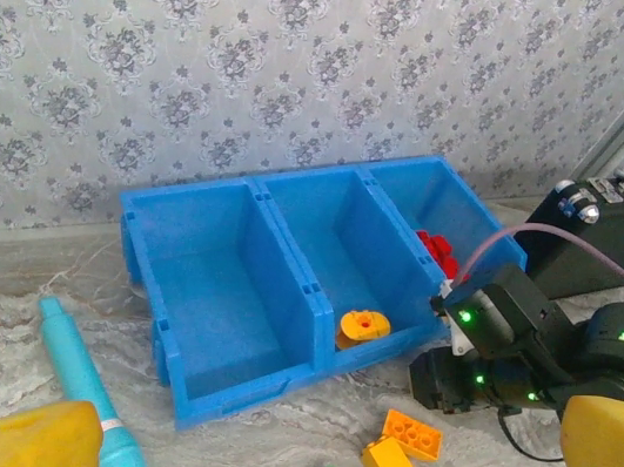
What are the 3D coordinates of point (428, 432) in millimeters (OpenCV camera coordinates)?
(128, 218, 493)

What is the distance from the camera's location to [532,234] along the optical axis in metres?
0.584

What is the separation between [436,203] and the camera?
27.67 inches

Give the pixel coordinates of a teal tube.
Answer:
[88, 394]

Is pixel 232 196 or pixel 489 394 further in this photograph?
pixel 232 196

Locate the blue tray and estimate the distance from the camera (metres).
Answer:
(222, 310), 0.552 metres

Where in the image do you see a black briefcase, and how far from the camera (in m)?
[622,228], 0.560 m

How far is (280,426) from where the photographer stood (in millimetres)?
478

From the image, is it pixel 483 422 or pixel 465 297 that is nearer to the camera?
pixel 465 297

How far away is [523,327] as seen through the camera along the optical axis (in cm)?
35.5

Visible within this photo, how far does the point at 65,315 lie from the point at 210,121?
0.889ft

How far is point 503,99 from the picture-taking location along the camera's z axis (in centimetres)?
69.2

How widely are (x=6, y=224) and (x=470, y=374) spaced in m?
0.569

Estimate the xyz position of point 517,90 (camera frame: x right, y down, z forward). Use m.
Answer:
(0.308, -0.213, 0.688)

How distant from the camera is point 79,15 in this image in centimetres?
43.3

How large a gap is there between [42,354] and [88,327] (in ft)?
0.165

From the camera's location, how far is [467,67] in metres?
0.624

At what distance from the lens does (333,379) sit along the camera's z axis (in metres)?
0.530

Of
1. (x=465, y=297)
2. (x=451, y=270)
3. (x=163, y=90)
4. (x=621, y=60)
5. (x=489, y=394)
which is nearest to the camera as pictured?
(x=465, y=297)

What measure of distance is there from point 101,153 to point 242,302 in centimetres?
24.1
